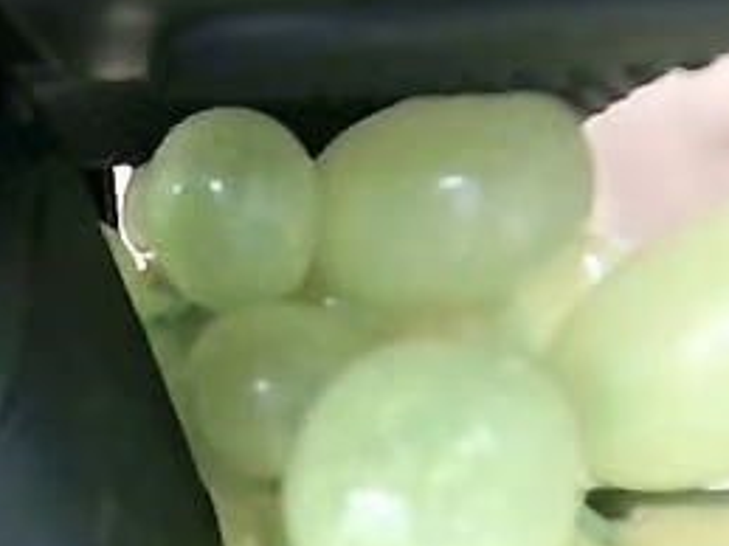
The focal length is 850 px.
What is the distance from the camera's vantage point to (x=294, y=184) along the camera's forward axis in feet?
0.279

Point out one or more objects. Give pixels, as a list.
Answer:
- green grapes (440, 474)

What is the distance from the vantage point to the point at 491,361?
72mm

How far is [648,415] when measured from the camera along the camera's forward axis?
8.0 centimetres

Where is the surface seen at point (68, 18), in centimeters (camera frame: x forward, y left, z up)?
(5.4, 1.9, 1.6)

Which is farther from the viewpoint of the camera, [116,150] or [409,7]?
[116,150]

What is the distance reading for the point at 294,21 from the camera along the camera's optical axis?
0.190ft

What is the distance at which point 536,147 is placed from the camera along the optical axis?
0.275 ft

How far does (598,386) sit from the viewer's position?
0.268 ft

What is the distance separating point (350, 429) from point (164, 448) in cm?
1.6

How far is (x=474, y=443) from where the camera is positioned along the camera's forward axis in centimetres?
6.7

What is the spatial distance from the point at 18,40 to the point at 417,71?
0.028 m

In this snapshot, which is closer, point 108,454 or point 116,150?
point 108,454

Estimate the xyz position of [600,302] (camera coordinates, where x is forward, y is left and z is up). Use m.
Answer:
(0.085, -0.022, -0.003)

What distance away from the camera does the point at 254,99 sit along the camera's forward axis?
0.071m

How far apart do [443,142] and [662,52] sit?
22mm
